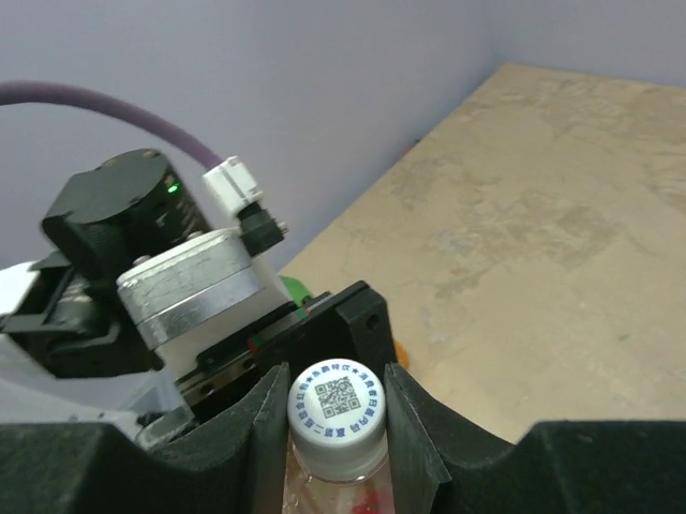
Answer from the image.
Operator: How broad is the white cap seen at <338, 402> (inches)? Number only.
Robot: 0.7
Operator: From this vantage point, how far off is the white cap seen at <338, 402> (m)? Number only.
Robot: 0.117
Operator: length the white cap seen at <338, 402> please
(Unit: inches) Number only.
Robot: 1.2
